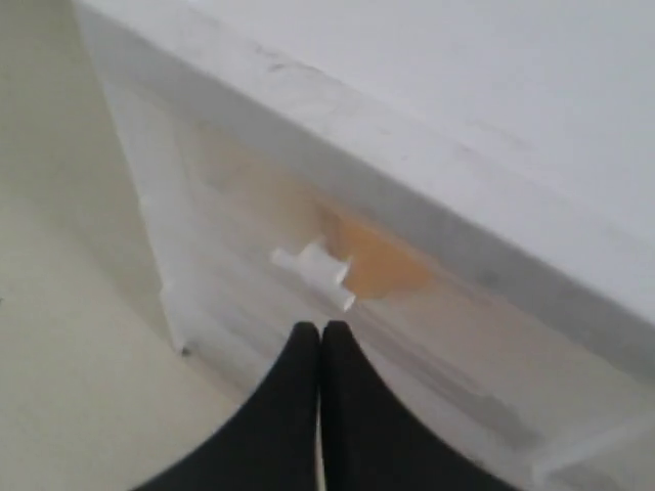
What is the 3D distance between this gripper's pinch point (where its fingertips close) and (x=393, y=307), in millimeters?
57

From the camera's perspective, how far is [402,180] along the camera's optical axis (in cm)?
11.0

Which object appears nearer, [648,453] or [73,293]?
[648,453]

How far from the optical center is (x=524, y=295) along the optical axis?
0.356ft

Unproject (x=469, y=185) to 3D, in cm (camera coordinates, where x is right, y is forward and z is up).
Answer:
(3.1, 10.8, 0.9)

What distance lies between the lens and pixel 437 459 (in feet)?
0.214

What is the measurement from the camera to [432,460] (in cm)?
6.5

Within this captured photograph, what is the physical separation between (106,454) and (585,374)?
0.846 feet

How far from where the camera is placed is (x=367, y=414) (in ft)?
0.254

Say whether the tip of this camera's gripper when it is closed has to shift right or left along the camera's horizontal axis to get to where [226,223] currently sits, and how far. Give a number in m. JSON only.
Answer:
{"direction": "left", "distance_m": 0.039}

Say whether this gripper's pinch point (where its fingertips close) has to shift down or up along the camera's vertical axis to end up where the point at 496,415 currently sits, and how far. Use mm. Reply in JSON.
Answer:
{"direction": "down", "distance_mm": 33}

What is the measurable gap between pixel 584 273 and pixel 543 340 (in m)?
0.045

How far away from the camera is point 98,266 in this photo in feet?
1.172

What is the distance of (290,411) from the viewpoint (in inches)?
3.07

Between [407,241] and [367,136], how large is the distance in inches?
1.06

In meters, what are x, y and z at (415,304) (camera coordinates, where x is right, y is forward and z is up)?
(0.029, 0.164, -0.025)

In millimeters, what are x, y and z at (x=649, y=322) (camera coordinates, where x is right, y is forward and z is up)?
(59, 93, -18)

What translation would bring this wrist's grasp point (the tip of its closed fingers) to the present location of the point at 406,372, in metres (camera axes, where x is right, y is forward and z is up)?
(0.031, 0.073, -0.024)

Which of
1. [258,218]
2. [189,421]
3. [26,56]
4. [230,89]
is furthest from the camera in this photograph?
[26,56]

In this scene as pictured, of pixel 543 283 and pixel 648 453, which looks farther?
pixel 648 453

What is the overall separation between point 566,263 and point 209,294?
0.628 feet

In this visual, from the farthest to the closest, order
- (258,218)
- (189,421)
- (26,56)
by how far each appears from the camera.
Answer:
(26,56), (189,421), (258,218)

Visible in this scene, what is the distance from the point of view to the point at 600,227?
4.17 inches

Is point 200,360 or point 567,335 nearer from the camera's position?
point 567,335

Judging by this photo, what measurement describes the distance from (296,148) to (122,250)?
0.931 ft

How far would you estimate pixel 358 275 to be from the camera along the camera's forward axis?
0.562ft

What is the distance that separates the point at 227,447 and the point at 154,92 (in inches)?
4.34
